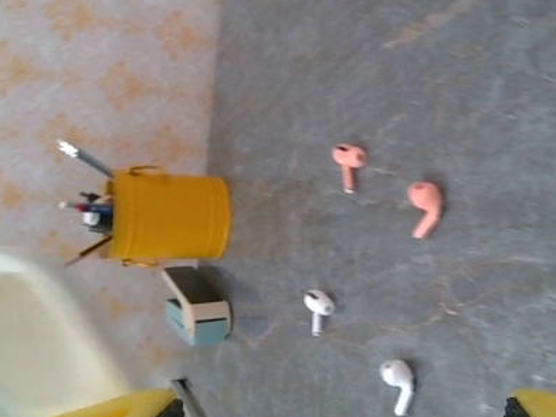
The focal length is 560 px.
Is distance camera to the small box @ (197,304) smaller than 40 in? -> Yes.
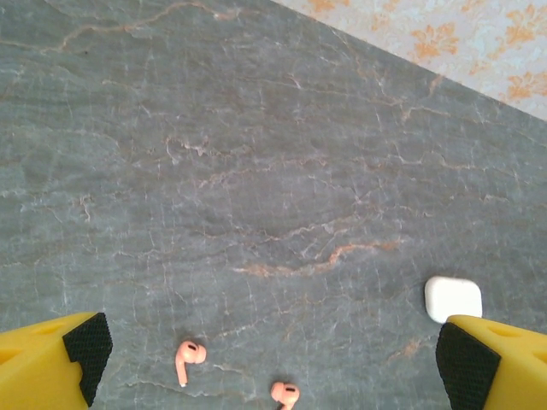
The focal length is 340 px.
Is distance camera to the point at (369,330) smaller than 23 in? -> Yes.
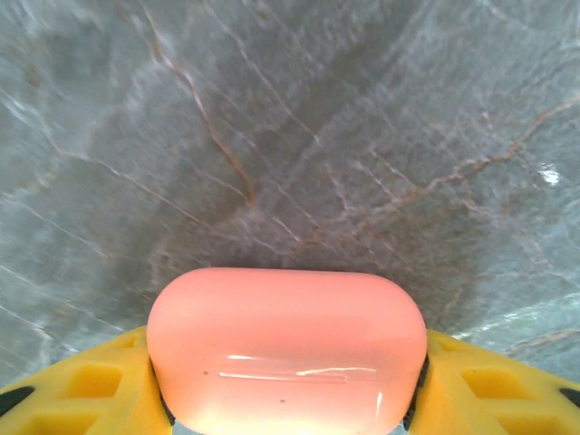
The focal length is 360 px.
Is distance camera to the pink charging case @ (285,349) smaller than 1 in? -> No.
